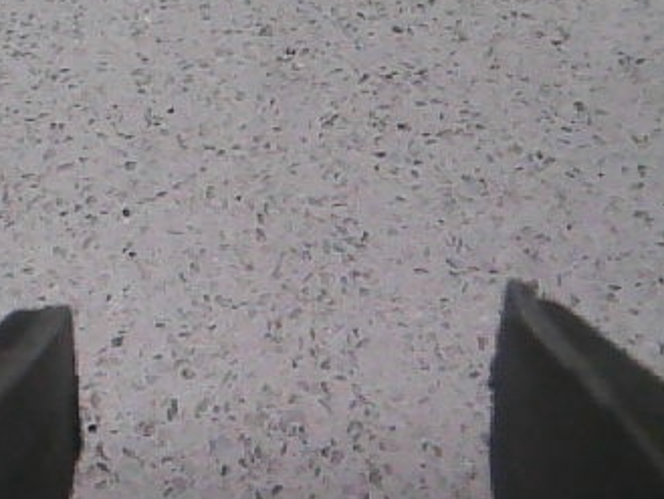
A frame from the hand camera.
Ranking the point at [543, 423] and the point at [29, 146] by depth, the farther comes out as the point at [29, 146].
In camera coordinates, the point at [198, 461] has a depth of 21 cm.
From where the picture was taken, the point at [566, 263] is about 24 cm away.
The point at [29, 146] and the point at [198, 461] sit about 9 cm from each other.
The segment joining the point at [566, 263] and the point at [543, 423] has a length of 14 cm.
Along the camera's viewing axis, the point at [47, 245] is 23 cm out.
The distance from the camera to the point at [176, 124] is 25 cm.
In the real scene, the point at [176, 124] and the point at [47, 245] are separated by 5 cm, point to point.
